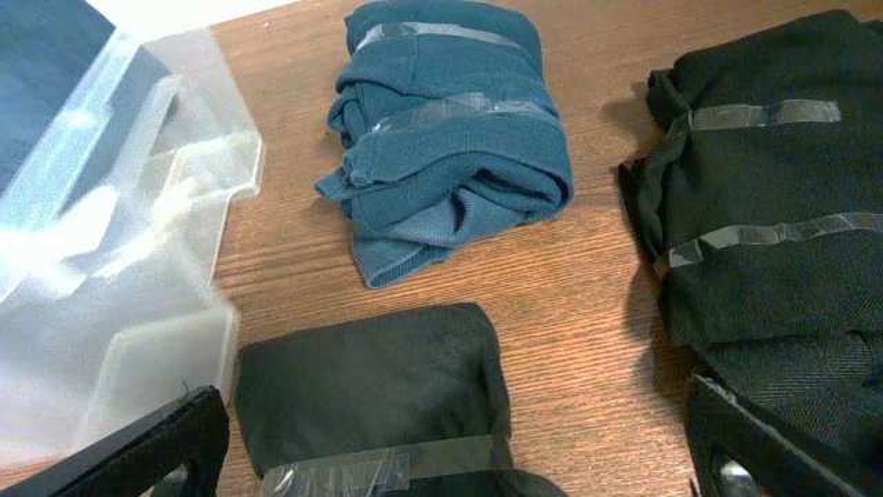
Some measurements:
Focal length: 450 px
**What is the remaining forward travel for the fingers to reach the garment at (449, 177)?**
Roughly 5.7 inches.

